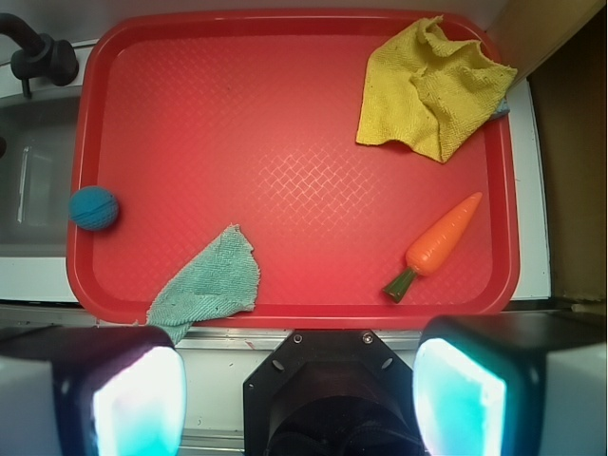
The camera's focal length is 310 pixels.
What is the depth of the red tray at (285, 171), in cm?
33.3
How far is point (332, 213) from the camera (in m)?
0.332
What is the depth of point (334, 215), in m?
0.332
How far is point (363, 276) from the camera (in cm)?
32.4
